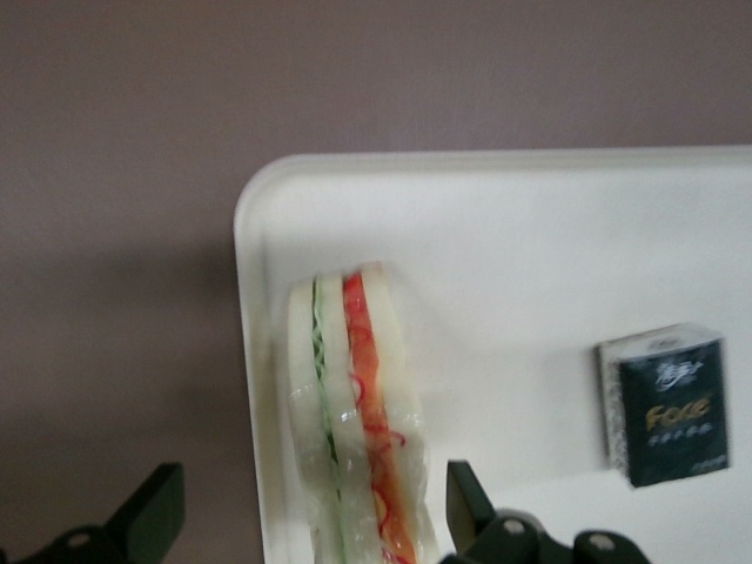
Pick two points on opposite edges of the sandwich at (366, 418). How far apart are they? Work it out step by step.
Actual size ≈ 5.0 cm
Edge pixels: (292, 428), (422, 412)
Size in pixels = √((422 - 292)² + (428 - 412)²) = 131 px
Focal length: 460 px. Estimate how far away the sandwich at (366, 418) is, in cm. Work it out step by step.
Depth = focal length × actual size / size in pixels = 460 × 5.0 / 131 = 17.6 cm
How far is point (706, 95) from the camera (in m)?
0.232
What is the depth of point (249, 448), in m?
0.248
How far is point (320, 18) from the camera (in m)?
0.215
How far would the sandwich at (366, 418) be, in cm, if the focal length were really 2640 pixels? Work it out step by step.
Depth = focal length × actual size / size in pixels = 2640 × 5.0 / 131 = 100.8 cm
